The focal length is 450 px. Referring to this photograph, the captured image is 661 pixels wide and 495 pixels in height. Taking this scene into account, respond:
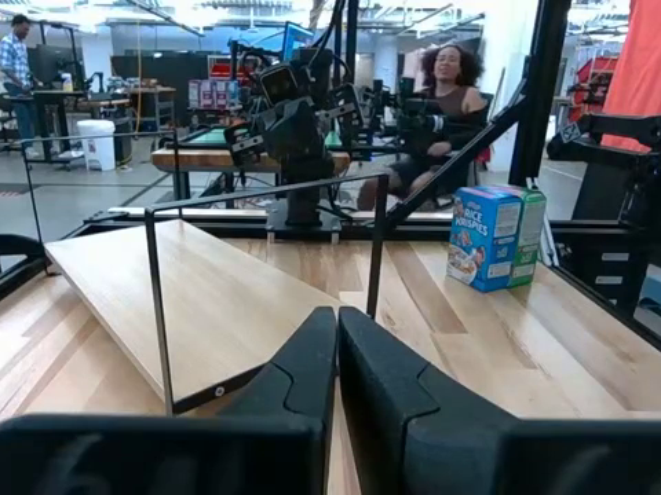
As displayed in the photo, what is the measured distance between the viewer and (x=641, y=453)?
3.7cm

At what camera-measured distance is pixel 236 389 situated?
337 mm

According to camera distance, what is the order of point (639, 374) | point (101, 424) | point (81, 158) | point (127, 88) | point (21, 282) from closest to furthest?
point (101, 424), point (639, 374), point (21, 282), point (127, 88), point (81, 158)

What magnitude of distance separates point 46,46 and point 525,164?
4872 mm

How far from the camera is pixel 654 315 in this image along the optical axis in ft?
8.357

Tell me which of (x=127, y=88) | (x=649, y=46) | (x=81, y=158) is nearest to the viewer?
(x=649, y=46)

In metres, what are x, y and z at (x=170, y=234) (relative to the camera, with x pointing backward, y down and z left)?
(-0.621, -0.019, 0.229)

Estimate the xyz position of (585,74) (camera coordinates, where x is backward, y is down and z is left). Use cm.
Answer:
(-470.9, -176.4, -259.6)

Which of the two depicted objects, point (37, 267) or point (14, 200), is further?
point (14, 200)

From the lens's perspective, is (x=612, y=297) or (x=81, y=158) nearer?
(x=612, y=297)

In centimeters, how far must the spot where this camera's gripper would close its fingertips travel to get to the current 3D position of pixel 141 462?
7.8

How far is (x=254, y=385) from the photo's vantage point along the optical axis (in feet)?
0.215

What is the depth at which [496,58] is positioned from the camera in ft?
15.985

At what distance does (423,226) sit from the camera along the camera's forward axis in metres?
0.800

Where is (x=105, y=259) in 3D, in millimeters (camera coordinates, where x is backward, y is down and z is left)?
(-524, 14, 274)

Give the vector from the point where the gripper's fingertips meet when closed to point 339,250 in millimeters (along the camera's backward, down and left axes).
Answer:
(-601, -14, -10)

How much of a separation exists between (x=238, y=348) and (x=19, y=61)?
5037 mm

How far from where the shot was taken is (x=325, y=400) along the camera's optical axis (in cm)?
6.2

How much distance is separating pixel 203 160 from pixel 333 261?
3.891ft

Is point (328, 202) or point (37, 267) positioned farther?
point (328, 202)

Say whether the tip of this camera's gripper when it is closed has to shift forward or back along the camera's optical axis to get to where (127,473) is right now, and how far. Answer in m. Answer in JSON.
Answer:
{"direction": "back", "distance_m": 0.075}

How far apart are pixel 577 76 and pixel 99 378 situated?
5.539 metres

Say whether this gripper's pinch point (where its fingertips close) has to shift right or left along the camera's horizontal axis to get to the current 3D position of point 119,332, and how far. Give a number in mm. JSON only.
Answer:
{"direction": "left", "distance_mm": 186}

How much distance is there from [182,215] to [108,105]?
437.9cm

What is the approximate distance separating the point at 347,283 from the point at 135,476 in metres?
0.566

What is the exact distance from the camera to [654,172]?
2.498ft

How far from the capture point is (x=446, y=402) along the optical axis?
0.063 meters
